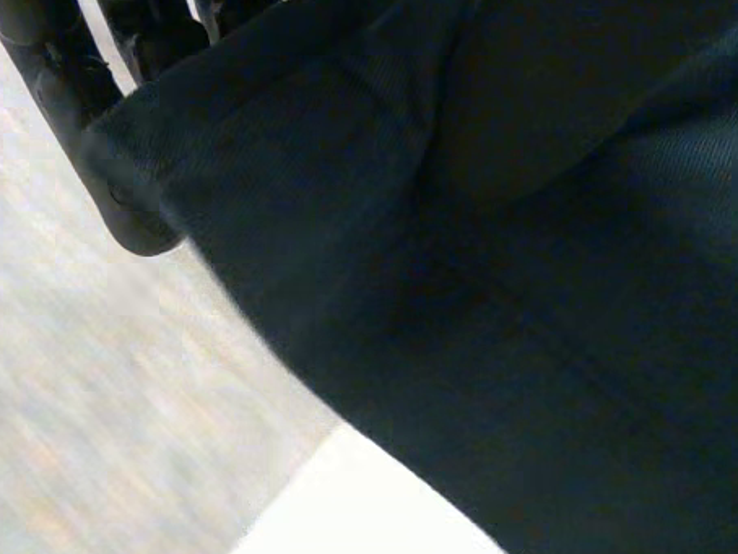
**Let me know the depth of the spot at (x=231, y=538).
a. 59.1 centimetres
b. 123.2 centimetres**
a. 59.1 centimetres

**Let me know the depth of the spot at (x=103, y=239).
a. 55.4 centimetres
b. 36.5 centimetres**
a. 55.4 centimetres

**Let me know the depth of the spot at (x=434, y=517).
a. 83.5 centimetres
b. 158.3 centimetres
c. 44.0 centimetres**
c. 44.0 centimetres

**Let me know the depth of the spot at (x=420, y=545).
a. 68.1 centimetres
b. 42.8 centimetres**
b. 42.8 centimetres

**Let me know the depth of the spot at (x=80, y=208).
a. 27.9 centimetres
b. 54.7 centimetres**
b. 54.7 centimetres

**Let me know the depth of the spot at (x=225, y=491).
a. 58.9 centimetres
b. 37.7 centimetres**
a. 58.9 centimetres

